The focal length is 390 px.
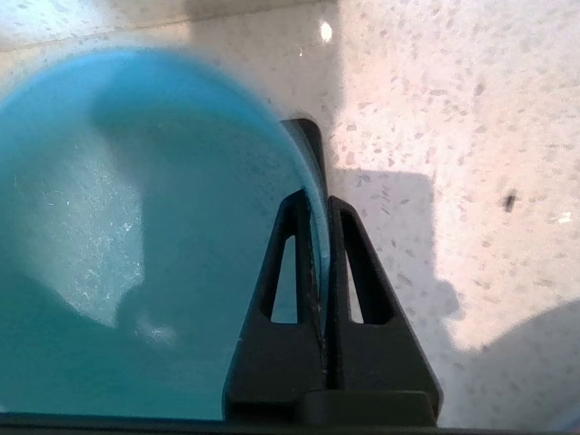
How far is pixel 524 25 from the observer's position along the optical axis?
0.155 m

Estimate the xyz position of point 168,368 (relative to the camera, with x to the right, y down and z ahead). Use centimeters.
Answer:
(-5.2, 6.4, 16.4)

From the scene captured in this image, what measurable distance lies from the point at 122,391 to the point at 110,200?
8.2 centimetres

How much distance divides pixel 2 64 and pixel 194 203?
124 millimetres

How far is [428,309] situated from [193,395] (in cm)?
10.0

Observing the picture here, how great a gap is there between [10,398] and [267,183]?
0.125 meters

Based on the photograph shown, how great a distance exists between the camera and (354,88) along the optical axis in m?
0.165

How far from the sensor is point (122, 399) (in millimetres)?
154

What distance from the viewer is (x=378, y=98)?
16.4 centimetres

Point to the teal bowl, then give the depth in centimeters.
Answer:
[116,241], 17.3 centimeters

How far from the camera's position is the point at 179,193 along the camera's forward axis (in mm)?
172

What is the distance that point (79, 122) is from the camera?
0.514ft

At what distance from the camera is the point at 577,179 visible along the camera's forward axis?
15.1 centimetres

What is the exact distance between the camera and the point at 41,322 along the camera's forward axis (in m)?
0.158

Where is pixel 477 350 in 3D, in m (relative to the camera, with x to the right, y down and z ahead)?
(0.074, 0.053, 0.156)
